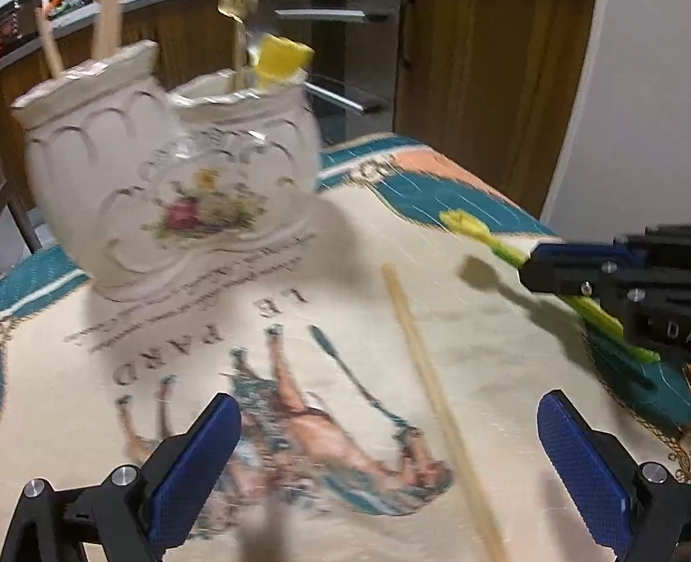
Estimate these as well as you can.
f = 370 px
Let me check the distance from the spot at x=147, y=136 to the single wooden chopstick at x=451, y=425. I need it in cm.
18.8 cm
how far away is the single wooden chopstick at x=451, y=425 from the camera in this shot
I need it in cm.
13.8 cm
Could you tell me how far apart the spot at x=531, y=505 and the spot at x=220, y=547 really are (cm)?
11.8 cm
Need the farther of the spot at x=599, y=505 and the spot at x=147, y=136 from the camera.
The spot at x=147, y=136
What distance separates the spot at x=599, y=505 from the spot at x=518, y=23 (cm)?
54.0 cm
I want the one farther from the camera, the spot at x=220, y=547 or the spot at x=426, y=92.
The spot at x=426, y=92
